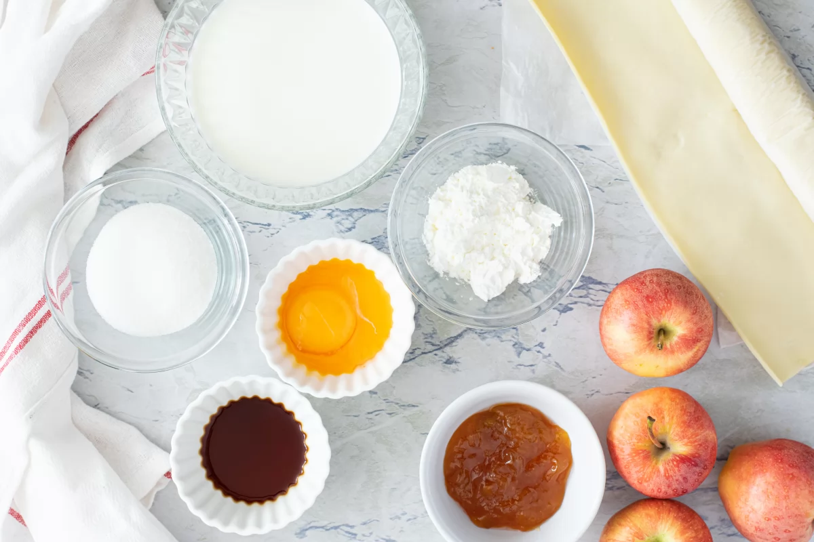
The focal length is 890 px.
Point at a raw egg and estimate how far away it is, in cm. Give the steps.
Pixel: (335, 317)
Edges: (298, 362), (371, 271)
Apparent size = √((371 - 298)² + (362 - 271)²) = 117 px
Real size ≈ 7.3 cm
Depth = focal length · real size / apparent size = 890 · 7.3 / 117 = 55.5 cm
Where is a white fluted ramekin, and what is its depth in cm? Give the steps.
Pixel: (361, 372)
Edges: (319, 240), (349, 395)
Apparent size = √((349 - 319)² + (395 - 240)²) = 158 px
Real size ≈ 9.6 cm
Depth = focal length · real size / apparent size = 890 · 9.6 / 158 = 54.1 cm
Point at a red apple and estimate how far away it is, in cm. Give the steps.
Pixel: (656, 323)
Edges: (599, 332), (711, 314)
Apparent size = √((711 - 599)² + (332 - 314)²) = 113 px
Real size ≈ 6.7 cm
Depth = focal length · real size / apparent size = 890 · 6.7 / 113 = 52.8 cm
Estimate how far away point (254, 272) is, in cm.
57.1
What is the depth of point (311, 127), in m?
0.534
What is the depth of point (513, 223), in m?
0.529
